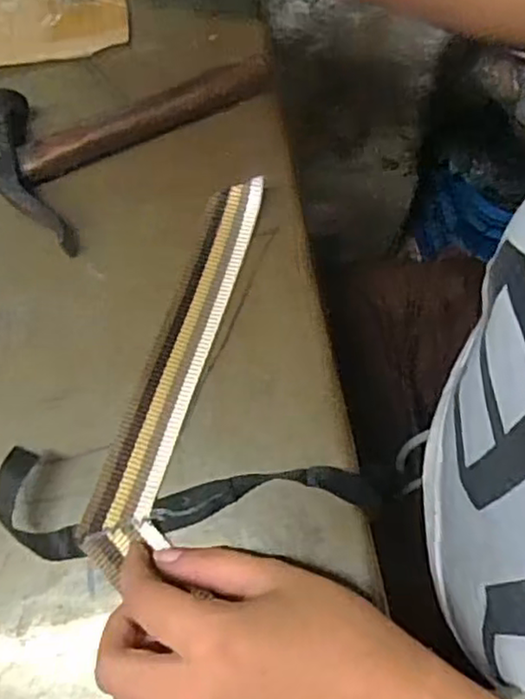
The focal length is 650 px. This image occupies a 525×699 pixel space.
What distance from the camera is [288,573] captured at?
28.9cm

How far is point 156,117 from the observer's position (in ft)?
1.302

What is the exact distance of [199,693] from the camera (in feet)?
0.842

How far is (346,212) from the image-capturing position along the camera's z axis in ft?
3.116

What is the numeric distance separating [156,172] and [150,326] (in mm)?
106

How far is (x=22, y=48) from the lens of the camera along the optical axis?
440 millimetres

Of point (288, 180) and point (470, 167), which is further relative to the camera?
point (470, 167)

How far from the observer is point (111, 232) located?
0.393 meters

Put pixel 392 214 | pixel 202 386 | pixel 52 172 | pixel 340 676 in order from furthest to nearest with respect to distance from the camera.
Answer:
pixel 392 214
pixel 52 172
pixel 202 386
pixel 340 676

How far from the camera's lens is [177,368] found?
1.182 feet

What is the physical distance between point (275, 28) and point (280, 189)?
306 millimetres

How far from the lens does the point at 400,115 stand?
2.483 feet

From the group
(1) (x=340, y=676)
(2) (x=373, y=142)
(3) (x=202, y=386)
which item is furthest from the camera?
(2) (x=373, y=142)

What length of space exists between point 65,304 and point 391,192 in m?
0.638

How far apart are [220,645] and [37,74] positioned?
0.379 m

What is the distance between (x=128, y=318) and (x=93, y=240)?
58mm

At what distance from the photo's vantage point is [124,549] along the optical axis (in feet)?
1.075

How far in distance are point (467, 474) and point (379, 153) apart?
0.587 m

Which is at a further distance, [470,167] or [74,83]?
[470,167]

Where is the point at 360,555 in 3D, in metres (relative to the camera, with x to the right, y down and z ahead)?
(0.046, 0.096, 0.324)

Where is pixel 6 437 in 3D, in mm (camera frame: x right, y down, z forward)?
(-136, 45, 353)

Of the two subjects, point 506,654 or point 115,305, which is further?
point 115,305

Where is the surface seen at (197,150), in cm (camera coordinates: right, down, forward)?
(-4.3, -13.1, 41.1)
